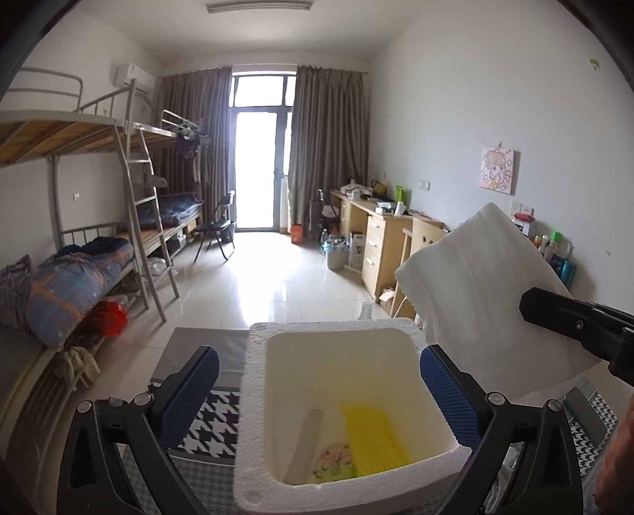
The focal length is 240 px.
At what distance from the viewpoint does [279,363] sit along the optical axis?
0.23 meters

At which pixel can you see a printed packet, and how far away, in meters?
(333, 462), 0.202 meters

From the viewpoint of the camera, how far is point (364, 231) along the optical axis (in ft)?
8.57

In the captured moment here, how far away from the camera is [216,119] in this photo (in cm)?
280.2

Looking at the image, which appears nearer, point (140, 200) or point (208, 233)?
point (140, 200)

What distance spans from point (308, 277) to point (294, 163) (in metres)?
1.89

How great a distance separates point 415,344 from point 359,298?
6.442 ft

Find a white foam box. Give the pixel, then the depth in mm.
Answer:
[254, 400], 152 mm

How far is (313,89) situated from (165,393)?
397.9 centimetres

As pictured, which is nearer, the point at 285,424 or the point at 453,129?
the point at 285,424

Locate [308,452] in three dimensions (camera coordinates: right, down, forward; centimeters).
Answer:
(-1.1, 20.3, 22.7)

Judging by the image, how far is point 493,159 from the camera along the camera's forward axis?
3.861ft

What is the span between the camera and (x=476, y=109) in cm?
119.3

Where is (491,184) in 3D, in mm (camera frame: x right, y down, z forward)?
(1159, -616, 1255)

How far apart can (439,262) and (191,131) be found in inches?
120.73

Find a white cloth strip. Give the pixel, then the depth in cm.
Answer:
(303, 440), 24.2 cm

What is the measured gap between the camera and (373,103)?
9.685 feet

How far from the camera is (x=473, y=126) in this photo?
4.233ft

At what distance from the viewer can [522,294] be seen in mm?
98

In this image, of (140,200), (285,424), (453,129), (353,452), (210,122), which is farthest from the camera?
(210,122)
